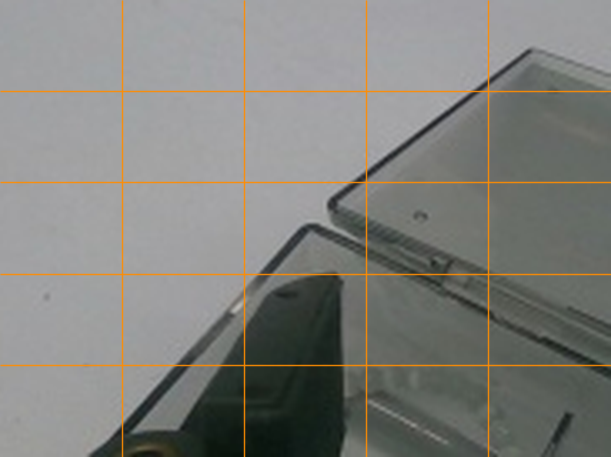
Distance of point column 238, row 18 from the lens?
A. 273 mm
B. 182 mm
A
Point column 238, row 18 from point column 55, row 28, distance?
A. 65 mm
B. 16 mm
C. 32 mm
A
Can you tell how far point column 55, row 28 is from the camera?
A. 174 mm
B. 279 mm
B
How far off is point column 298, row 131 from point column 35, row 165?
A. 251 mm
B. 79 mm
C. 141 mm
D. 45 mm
B
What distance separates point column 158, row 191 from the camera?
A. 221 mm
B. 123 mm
A
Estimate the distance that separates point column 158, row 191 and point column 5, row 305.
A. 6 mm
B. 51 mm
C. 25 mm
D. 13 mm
B
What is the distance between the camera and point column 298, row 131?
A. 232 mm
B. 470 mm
A
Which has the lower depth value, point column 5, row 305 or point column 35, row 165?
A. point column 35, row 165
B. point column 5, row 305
B
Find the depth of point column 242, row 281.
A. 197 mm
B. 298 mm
A
